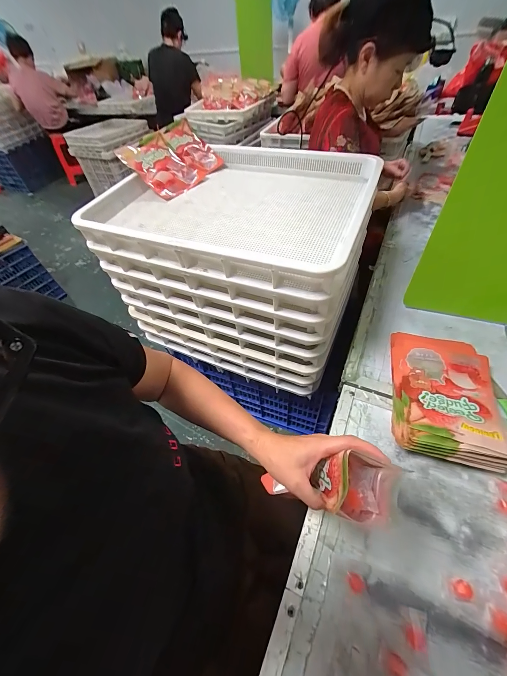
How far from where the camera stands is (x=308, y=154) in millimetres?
738

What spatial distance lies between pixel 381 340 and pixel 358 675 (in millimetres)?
545

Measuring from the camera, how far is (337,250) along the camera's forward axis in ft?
1.595

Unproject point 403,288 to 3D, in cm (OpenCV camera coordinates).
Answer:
(39.5, -13.0, 71.8)

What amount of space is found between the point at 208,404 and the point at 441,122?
1.908 m

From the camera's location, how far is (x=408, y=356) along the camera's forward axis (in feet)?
1.885

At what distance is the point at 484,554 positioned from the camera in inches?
15.56

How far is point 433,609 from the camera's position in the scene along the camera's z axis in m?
0.361

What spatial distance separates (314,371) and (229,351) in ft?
0.792

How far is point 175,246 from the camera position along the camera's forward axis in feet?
1.727

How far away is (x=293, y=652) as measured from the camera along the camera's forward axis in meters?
0.350

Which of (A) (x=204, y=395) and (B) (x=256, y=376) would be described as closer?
(A) (x=204, y=395)

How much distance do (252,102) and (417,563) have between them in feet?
7.219

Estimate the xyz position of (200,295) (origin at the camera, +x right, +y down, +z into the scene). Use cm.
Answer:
(-12.0, -9.7, 62.0)

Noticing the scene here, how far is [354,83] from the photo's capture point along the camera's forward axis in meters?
0.803

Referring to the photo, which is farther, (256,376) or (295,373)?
(256,376)

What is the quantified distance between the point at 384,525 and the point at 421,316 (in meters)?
0.481

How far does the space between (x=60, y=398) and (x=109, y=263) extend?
0.569 meters

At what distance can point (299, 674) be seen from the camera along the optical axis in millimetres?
338

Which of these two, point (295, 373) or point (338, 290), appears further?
point (295, 373)

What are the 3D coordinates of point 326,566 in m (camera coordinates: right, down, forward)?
(0.107, 0.335, 0.399)

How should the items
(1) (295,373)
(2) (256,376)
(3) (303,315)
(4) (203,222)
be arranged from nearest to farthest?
(3) (303,315) → (4) (203,222) → (1) (295,373) → (2) (256,376)

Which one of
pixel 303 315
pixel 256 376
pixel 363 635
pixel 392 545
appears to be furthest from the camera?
pixel 256 376
